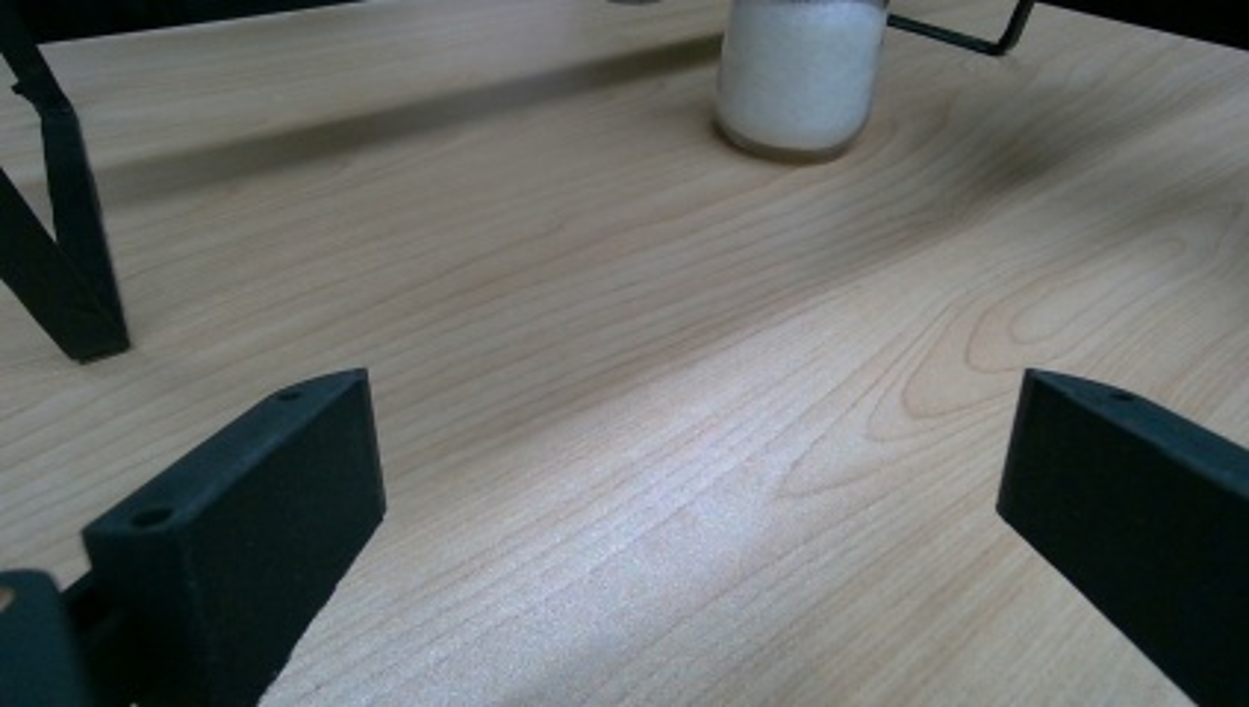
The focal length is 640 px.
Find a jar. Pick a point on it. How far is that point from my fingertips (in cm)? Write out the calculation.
Where the fingertips would meet: pixel (678, 396), depth ≈ 11.4 cm
Jar: pixel (799, 51), depth ≈ 33.9 cm
Ahead = object depth - fingertip depth = 33.9 - 11.4 = 22.5 cm
Right of the fingertips ≈ 8.4 cm
Down from the fingertips ≈ -16.9 cm
Distance = √(ahead² + right² + down²) = √(22.5² + 8.4² + (-16.9)²) = 29.4 cm
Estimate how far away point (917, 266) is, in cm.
30.0
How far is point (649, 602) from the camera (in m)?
0.174
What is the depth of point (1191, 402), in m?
0.233
